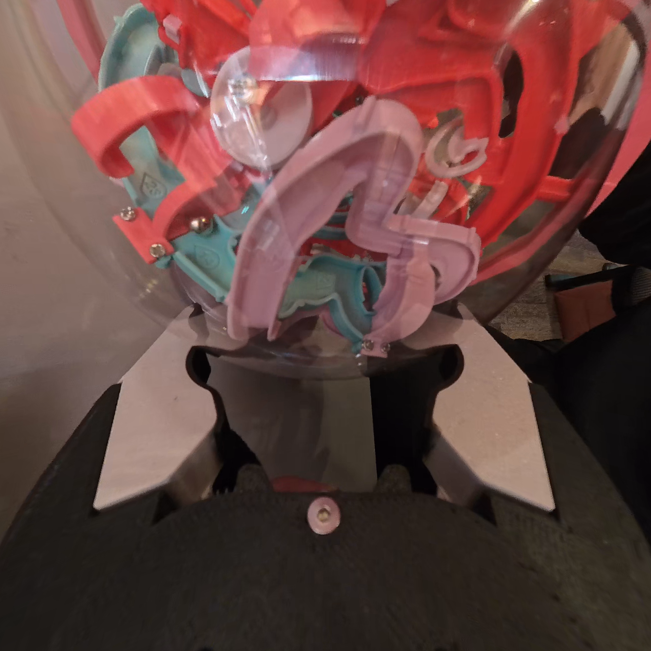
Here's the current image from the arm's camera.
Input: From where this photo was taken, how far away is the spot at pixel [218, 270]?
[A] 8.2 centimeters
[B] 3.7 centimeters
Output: A
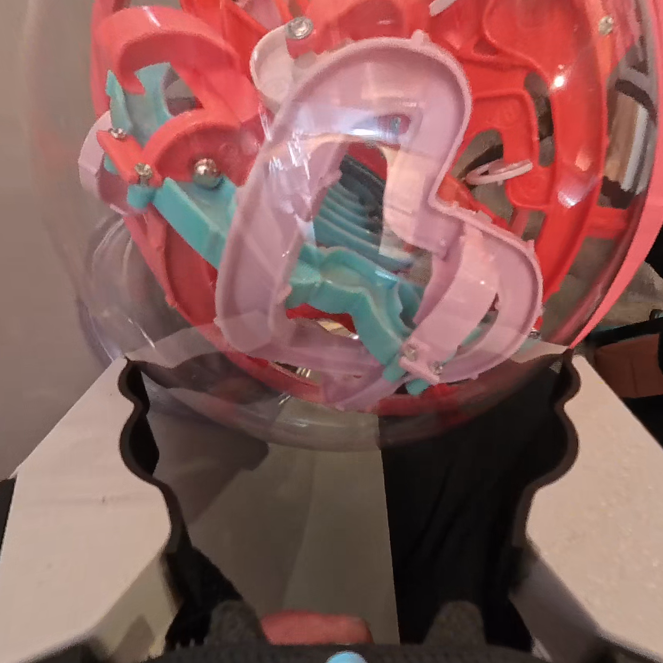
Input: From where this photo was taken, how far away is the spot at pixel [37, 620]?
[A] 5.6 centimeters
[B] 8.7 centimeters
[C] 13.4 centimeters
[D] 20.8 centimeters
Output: A
